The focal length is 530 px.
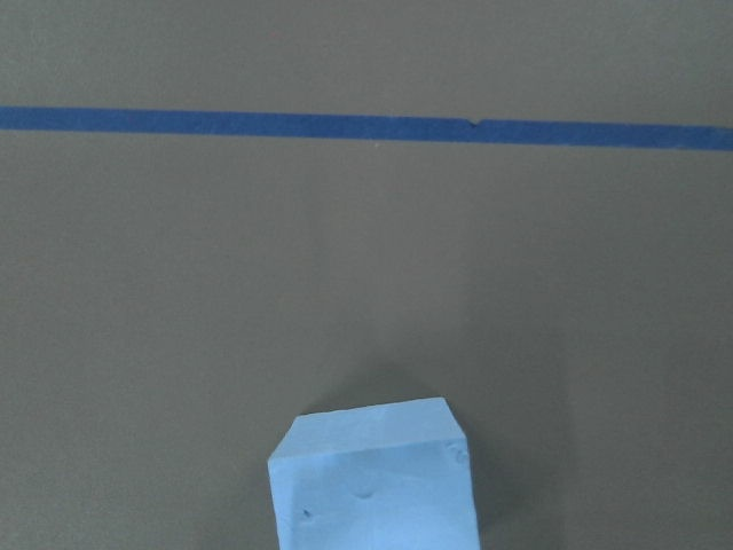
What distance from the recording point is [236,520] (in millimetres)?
222

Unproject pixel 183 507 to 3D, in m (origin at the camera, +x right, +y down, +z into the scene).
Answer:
(-0.077, 0.096, 0.223)

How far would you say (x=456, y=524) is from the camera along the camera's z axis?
0.157m

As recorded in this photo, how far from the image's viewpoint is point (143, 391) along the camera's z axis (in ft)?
0.735

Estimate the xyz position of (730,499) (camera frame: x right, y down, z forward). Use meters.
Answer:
(0.150, 0.092, 0.218)

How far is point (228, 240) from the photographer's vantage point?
224 millimetres

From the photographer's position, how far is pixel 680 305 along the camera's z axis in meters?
0.220

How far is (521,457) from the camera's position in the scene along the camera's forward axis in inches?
8.65

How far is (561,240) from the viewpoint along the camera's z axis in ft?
0.726

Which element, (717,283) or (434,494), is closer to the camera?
(434,494)

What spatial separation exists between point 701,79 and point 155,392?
26.4 centimetres

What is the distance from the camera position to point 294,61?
22.5 centimetres

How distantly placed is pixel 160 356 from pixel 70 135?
0.335ft

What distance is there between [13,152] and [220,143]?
0.294 ft

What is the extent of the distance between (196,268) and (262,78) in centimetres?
8.5

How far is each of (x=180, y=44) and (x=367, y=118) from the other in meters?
0.086

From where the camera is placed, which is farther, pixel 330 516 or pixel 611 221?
pixel 611 221

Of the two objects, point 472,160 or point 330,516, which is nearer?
point 330,516

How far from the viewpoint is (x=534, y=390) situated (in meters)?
0.220

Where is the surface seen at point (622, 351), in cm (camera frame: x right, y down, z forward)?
(10.6, 3.1, 22.0)

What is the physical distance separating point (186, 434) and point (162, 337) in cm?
4.2
